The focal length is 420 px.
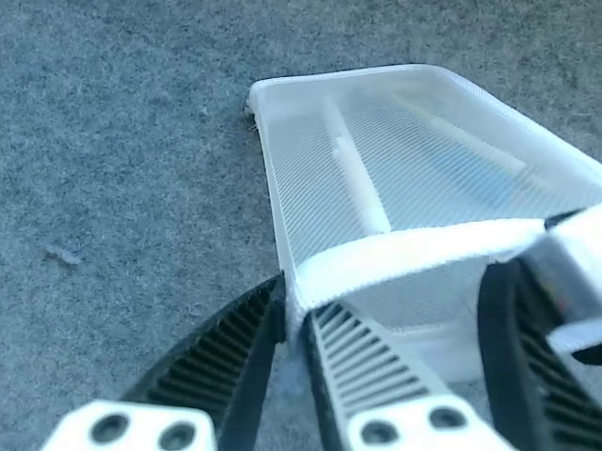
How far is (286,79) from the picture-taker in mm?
282

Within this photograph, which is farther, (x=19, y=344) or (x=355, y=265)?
(x=19, y=344)

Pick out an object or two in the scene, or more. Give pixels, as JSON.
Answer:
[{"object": "translucent white mesh pouch", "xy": [414, 160]}]

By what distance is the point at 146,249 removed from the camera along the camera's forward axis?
0.285 m

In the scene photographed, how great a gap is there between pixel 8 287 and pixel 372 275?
279mm

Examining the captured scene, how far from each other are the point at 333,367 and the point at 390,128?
18.0cm

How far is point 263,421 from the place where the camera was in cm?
27.1

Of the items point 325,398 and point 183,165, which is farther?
point 183,165

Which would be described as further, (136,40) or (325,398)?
(136,40)

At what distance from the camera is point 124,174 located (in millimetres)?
291

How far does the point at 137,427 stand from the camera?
0.234 feet

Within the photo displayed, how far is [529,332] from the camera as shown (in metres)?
0.105

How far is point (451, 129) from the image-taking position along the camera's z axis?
0.252 meters

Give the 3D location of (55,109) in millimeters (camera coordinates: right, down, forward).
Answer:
(-172, -82, 299)

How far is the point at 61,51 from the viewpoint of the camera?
303 mm

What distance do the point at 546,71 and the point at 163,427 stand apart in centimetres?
30.7

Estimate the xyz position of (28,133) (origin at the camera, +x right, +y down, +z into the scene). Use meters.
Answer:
(-0.191, -0.065, 0.299)

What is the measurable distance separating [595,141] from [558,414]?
0.829 feet
